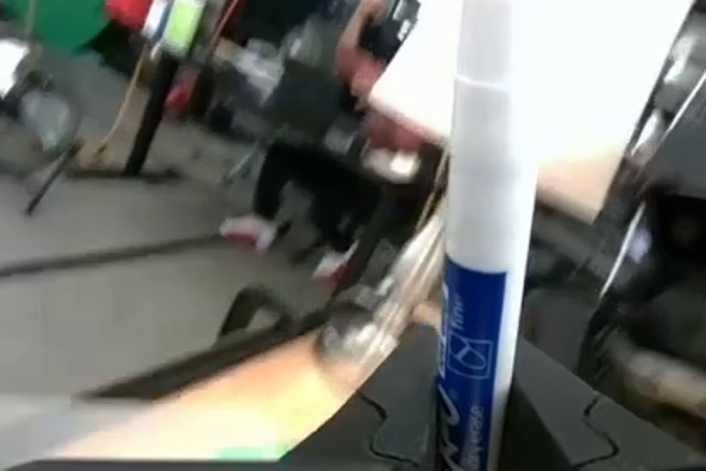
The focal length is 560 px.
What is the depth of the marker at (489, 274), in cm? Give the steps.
Real span ≈ 1.0 cm
Endpoints: (444, 272), (523, 276)
Apparent span = √((523 - 444)² + (276 - 272)²) = 79 px
Distance = focal length · real span / apparent span = 560 · 1.0 / 79 = 7.1 cm
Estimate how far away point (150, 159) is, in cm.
354.2
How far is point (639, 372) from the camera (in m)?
0.20
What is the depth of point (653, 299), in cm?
20.7
